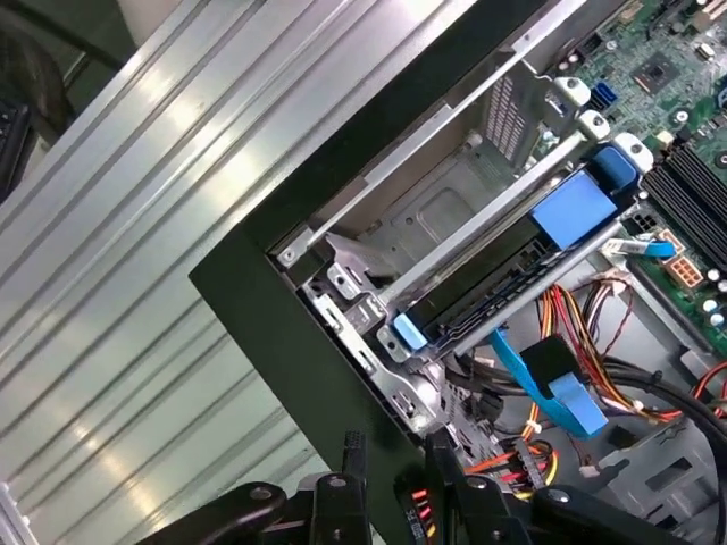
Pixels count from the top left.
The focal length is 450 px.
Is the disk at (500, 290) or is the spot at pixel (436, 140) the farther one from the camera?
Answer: The spot at pixel (436, 140).
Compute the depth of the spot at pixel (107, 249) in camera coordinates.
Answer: 418 millimetres.
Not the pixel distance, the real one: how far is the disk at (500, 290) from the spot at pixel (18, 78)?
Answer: 988 millimetres.
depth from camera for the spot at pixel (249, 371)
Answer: 389 millimetres.
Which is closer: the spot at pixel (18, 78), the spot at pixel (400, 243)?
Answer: The spot at pixel (400, 243).
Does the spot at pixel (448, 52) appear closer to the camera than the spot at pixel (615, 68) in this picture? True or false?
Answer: True.
